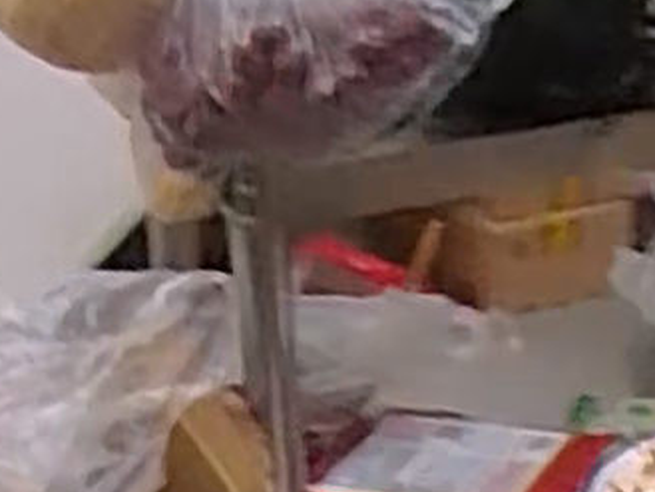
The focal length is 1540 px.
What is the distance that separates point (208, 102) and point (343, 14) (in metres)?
0.093

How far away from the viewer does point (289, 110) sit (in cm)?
83.5

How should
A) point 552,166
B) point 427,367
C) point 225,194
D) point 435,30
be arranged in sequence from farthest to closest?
point 427,367
point 552,166
point 225,194
point 435,30

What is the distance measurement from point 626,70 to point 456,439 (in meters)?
0.297

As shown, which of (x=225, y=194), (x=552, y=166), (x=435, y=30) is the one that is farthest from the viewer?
(x=552, y=166)

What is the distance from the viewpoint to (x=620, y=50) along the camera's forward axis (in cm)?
104.6

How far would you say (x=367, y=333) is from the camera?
120.3 centimetres

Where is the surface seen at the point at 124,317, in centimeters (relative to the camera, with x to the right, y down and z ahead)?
(-13.9, 4.9, 105.6)

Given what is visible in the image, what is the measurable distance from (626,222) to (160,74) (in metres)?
1.409

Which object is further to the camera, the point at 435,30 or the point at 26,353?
the point at 26,353

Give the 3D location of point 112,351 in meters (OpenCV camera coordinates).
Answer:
(-0.147, 0.072, 1.054)

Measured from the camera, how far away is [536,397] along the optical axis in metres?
1.201

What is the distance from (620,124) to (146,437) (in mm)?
381

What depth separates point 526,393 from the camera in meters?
1.214

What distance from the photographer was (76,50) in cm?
84.1

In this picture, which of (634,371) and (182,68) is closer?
(182,68)

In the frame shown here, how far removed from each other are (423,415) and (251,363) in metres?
0.183

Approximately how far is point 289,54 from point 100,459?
0.347 metres

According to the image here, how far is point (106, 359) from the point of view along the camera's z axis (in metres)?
1.044

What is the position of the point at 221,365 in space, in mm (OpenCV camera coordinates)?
(-73, 83, 1073)

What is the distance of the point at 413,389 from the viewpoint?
47.81 inches

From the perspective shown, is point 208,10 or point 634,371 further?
point 634,371

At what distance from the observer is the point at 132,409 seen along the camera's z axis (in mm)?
1037
